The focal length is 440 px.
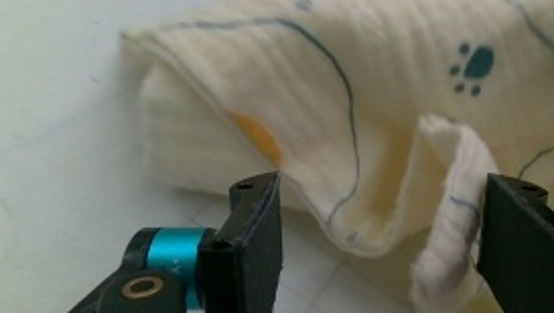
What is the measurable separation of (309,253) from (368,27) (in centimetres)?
7.3

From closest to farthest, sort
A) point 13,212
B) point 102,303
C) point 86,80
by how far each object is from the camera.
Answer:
point 102,303
point 13,212
point 86,80

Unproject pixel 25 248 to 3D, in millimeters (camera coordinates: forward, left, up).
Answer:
(130, 69, -26)

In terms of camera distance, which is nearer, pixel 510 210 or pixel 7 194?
pixel 510 210

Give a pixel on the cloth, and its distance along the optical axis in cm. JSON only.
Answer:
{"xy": [396, 165], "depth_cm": 11.6}

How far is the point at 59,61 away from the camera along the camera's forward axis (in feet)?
0.609

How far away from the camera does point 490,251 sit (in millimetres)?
87

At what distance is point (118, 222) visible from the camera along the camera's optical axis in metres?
0.141

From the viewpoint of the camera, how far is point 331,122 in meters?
0.113

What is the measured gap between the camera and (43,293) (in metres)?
0.122

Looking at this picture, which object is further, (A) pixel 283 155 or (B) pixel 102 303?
(A) pixel 283 155

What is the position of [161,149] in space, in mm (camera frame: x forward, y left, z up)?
(123, 30, 2)

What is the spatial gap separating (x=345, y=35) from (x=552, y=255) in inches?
2.68

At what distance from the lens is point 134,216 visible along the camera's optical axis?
143mm

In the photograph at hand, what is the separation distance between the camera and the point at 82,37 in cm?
19.9

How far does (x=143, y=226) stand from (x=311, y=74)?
73 mm

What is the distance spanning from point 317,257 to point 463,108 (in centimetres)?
6.6

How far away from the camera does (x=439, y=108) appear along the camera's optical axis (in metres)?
0.119
